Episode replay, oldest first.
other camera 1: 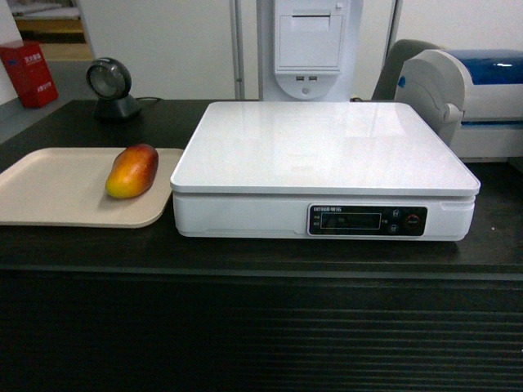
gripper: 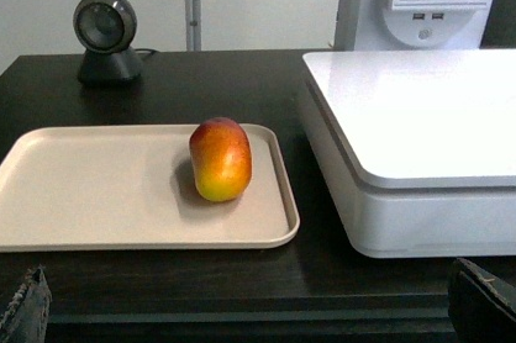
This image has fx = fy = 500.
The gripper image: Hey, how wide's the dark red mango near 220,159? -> 5.7 centimetres
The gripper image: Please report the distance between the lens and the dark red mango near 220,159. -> 45.7 centimetres
